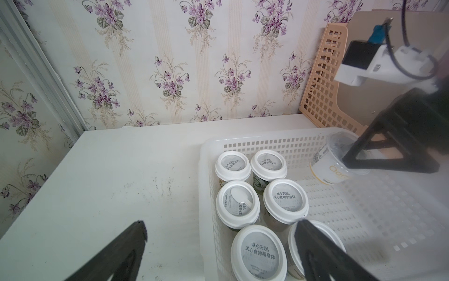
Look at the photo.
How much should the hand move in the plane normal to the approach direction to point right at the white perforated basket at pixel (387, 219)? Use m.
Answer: right by 0.297, down by 0.159
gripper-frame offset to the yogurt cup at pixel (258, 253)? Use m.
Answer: right by 0.047, down by 0.130, forward by 0.058
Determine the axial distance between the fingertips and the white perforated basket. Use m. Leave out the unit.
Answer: 0.127
